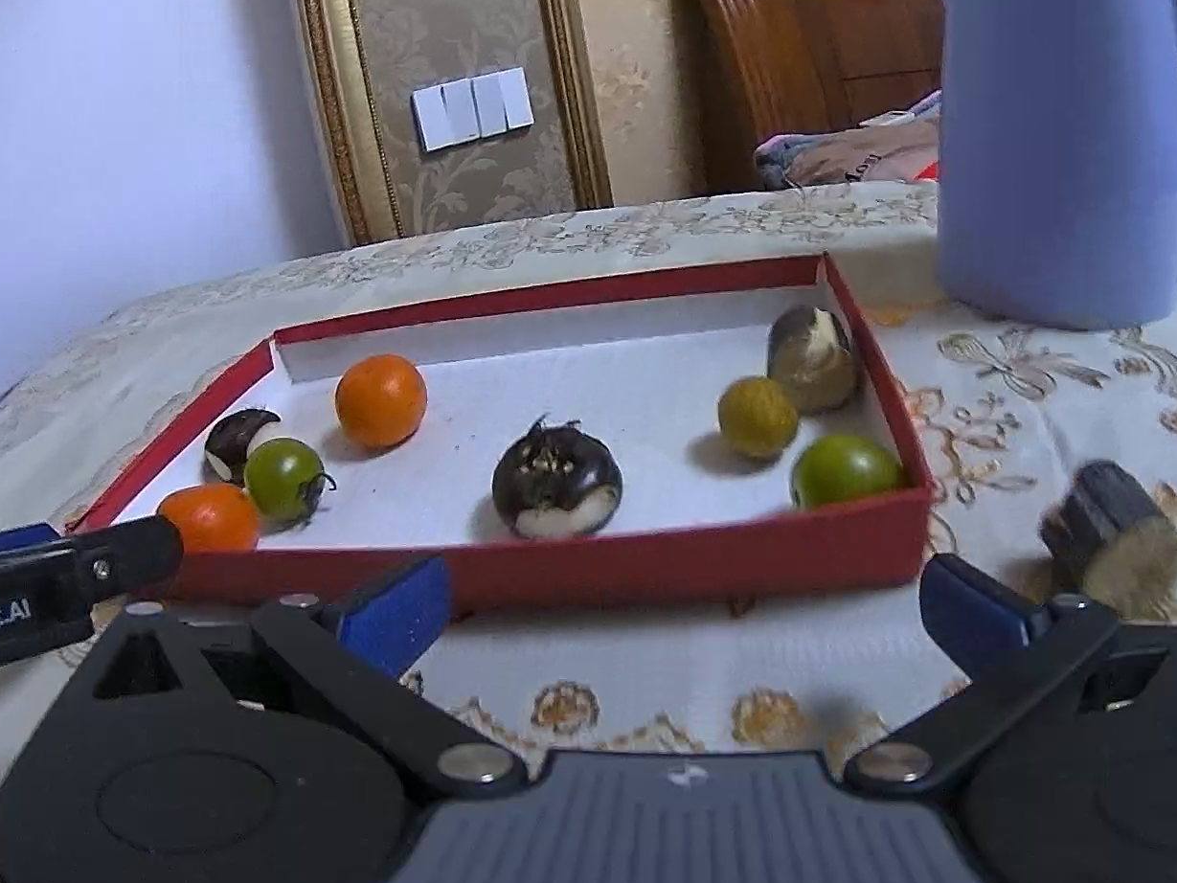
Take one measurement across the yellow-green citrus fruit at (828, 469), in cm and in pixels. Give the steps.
Physical size ≈ 3.1 cm
Edge pixels: (791, 477), (896, 457)
Size in the image = √((896 − 791)² + (477 − 457)²) = 107 px
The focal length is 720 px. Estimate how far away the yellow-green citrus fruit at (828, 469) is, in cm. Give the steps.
Distance = focal length × physical size / size in the image = 720 × 3.1 / 107 = 20.9 cm
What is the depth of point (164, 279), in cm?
79.0
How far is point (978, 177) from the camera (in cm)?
32.7
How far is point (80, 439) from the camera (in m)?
0.357
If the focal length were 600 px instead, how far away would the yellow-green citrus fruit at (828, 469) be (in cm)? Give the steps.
Distance = focal length × physical size / size in the image = 600 × 3.1 / 107 = 17.4 cm
